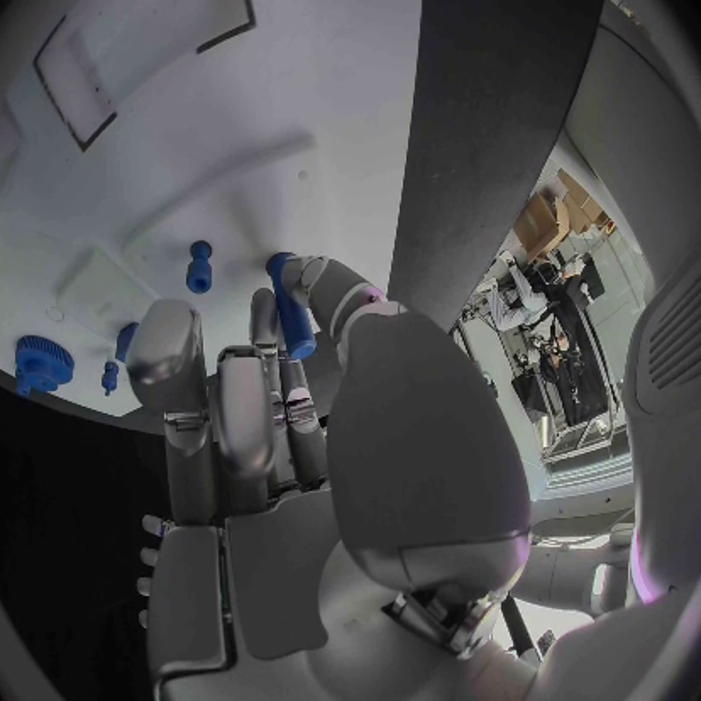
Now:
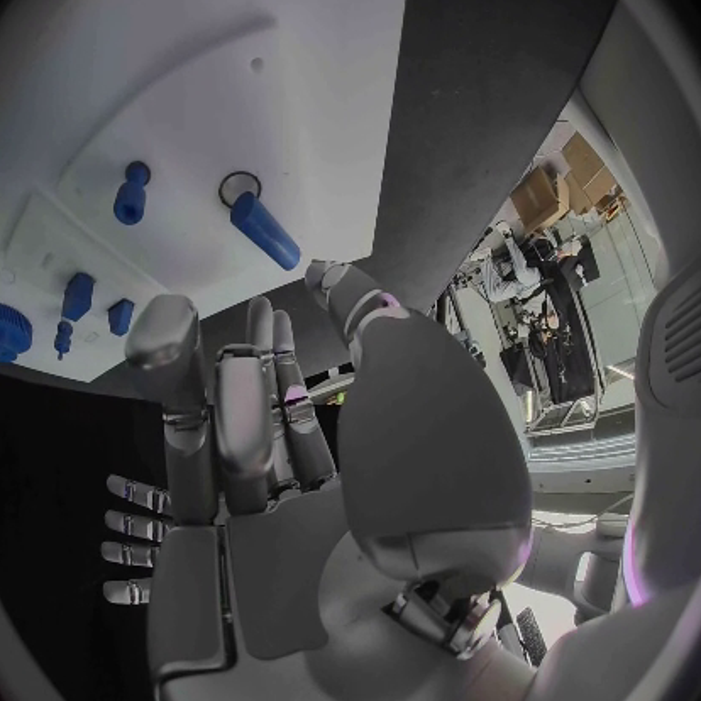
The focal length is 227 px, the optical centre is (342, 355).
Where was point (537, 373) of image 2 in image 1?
[550, 397]
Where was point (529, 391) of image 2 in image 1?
[543, 417]
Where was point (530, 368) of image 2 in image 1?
[543, 393]
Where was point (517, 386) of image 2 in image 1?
[530, 413]
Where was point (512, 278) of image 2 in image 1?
[518, 305]
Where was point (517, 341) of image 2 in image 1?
[528, 367]
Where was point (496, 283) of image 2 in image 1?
[504, 312]
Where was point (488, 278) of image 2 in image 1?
[495, 308]
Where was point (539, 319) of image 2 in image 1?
[549, 343]
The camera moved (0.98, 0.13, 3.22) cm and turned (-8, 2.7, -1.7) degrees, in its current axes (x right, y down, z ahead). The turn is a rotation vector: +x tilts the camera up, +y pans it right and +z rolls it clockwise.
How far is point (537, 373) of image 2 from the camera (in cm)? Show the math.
Same point in image 1: (550, 397)
Lens distortion: too large to triangulate
Depth ≈ 237.5 cm
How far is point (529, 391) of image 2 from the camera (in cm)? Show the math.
Same point in image 1: (543, 417)
Lens distortion: too large to triangulate
Depth ≈ 245.4 cm
